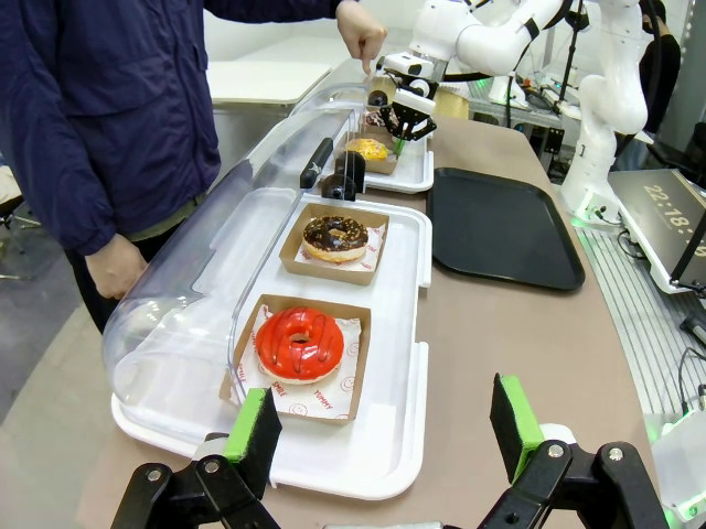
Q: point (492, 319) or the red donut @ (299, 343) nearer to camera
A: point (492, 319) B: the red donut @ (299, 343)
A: B
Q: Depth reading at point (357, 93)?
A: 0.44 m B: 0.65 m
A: B
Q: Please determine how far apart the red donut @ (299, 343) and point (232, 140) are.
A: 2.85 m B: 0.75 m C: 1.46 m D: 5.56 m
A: C
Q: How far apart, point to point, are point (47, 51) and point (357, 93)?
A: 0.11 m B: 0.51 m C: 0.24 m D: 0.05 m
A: B
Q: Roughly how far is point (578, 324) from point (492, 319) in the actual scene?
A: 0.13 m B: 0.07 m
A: A
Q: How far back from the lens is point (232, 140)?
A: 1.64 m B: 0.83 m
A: A
